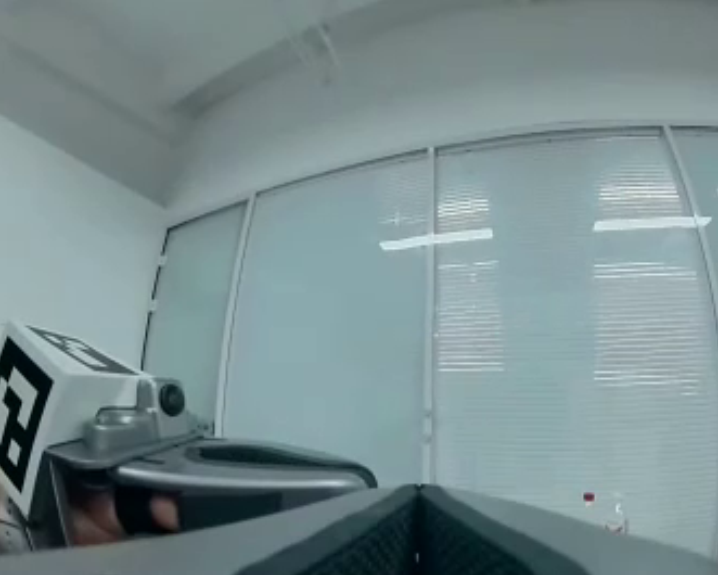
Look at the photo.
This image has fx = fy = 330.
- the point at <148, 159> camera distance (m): 2.68
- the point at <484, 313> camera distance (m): 1.22
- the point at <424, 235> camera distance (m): 1.44
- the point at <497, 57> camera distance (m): 1.59
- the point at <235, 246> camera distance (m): 2.03
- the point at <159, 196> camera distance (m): 2.73
